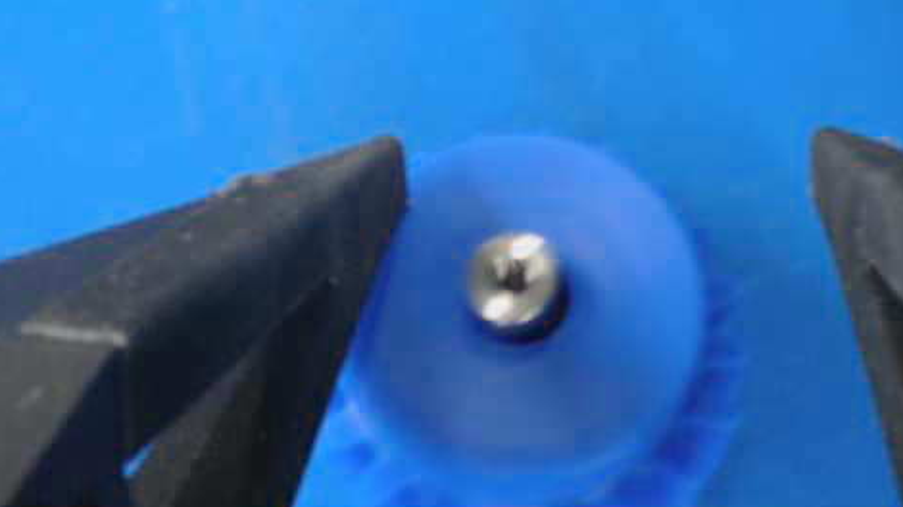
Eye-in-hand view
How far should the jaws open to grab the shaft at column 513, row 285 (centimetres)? Maybe 1.2 cm.
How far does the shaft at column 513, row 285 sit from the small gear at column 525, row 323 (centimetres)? Roughly 0.5 cm.
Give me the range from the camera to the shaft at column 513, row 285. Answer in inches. Somewhere near 6.1 in.
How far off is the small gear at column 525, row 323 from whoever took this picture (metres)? Roughly 0.154 m from the viewpoint.
